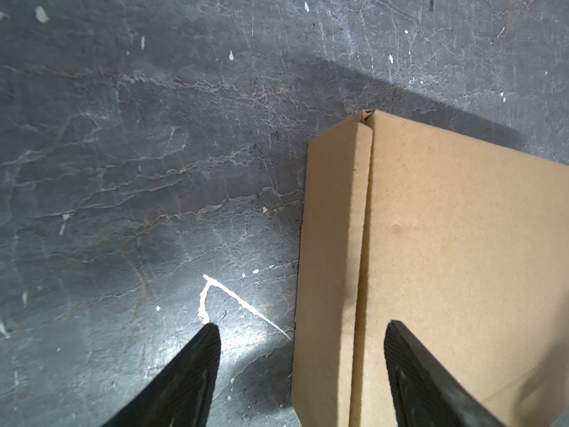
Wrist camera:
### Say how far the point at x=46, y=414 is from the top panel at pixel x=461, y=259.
about 220 mm

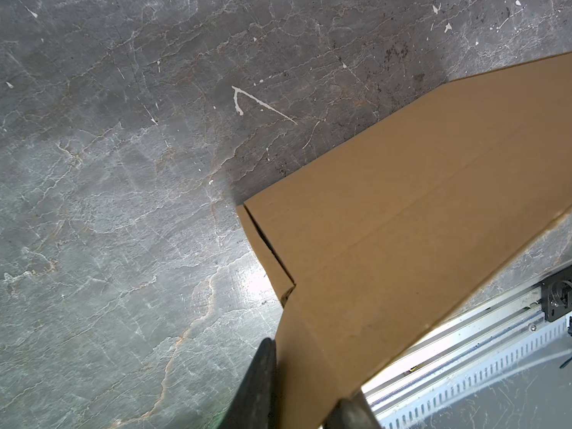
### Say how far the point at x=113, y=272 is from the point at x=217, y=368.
about 143 mm

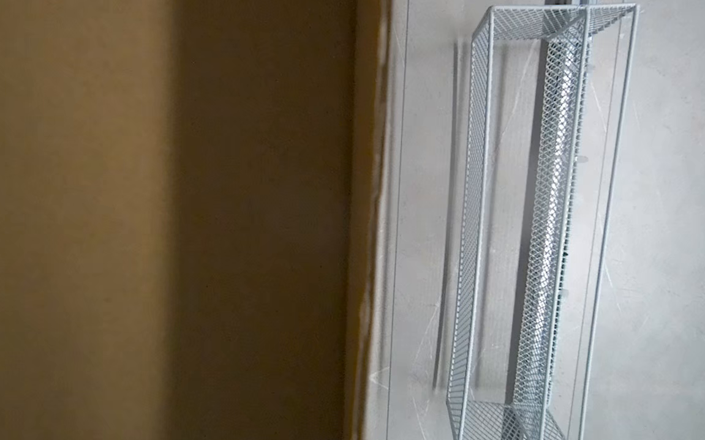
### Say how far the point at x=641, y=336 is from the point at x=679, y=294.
about 69 mm

